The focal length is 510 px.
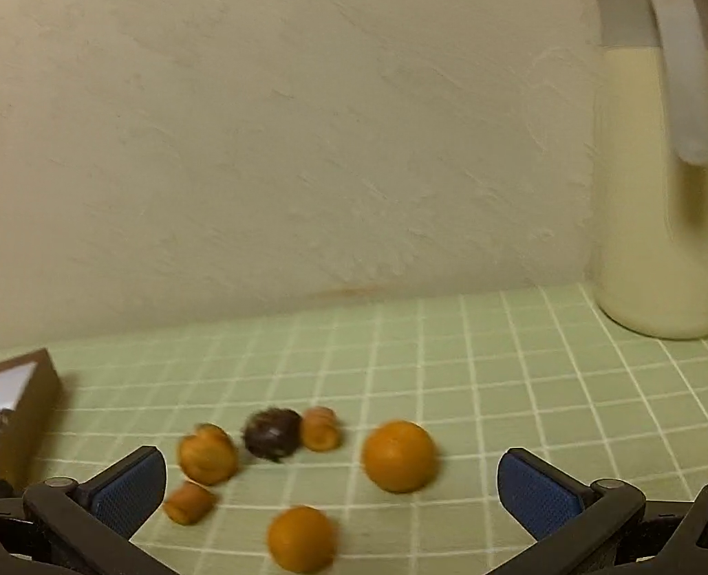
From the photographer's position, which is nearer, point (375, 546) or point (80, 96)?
point (375, 546)

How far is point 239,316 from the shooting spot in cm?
53.0

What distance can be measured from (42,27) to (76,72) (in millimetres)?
73

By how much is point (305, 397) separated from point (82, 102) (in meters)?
0.374

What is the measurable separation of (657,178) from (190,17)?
40.7 centimetres

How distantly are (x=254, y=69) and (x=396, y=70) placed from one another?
0.413 ft

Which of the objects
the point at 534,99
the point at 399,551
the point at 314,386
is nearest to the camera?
the point at 399,551

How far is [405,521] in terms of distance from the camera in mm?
245

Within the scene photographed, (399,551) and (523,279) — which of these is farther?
(523,279)

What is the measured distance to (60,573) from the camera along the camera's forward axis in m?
0.053

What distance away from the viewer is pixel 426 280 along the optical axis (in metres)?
0.491

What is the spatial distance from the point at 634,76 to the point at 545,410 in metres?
0.230

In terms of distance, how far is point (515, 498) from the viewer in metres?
0.117

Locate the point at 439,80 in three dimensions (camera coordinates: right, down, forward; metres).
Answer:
(0.074, -0.179, 0.414)

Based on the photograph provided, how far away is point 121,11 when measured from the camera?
1.341 ft

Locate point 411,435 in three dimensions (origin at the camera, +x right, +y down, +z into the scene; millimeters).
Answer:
(31, 77, 260)

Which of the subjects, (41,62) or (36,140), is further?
(36,140)

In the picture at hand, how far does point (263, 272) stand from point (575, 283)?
11.91 inches

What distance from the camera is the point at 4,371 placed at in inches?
16.38

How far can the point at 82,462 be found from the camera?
0.328 metres

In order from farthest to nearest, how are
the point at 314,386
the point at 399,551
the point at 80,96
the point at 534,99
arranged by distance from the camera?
the point at 80,96, the point at 534,99, the point at 314,386, the point at 399,551

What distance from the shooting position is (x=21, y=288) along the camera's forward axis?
54.8 centimetres

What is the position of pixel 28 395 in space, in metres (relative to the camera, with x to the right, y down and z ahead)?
(-0.271, 0.086, 0.360)
